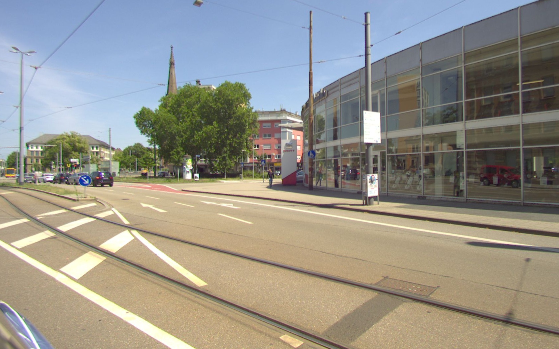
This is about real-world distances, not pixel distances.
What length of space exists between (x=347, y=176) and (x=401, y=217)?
1188 centimetres

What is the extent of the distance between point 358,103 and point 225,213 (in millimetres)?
14071

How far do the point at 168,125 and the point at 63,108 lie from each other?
45.7m

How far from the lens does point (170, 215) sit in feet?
35.8

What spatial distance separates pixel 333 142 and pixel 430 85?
7757 millimetres

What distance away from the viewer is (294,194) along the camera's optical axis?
19.7 meters

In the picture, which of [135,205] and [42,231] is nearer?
[42,231]

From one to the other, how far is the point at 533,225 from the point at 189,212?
10185 mm

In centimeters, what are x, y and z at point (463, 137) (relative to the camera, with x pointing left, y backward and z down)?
(-827, -1463, -164)

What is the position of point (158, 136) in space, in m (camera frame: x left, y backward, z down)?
(25.62, -70.92, -7.92)

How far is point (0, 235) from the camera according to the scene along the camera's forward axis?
8140mm

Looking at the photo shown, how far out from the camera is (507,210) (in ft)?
34.0

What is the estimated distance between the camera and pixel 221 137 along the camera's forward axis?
6347 centimetres

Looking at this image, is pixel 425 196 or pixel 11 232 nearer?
pixel 11 232

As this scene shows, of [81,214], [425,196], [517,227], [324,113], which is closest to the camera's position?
[517,227]

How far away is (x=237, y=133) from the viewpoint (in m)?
64.7

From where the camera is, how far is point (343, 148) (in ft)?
72.4

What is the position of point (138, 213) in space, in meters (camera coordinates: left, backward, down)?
(4.88, -11.71, 1.32)

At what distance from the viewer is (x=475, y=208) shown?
10729 millimetres

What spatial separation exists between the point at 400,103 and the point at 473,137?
30.3 feet

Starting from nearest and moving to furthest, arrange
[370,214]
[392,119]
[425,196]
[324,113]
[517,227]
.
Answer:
[517,227], [370,214], [425,196], [392,119], [324,113]

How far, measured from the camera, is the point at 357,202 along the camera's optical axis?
46.3 feet

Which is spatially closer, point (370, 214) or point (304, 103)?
point (370, 214)
